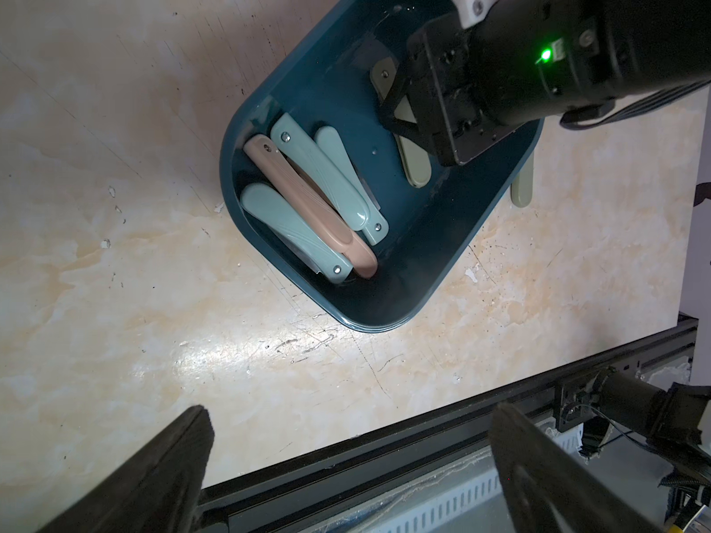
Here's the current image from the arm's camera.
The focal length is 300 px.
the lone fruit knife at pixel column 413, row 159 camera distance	10.0 inches
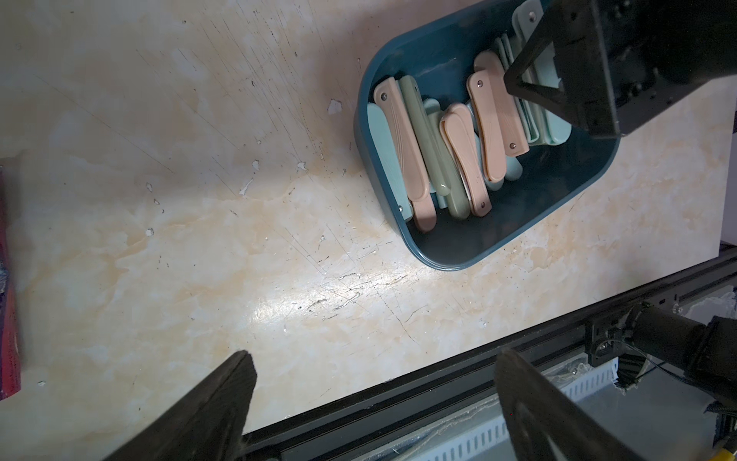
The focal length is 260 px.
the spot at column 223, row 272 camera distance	8.2 inches
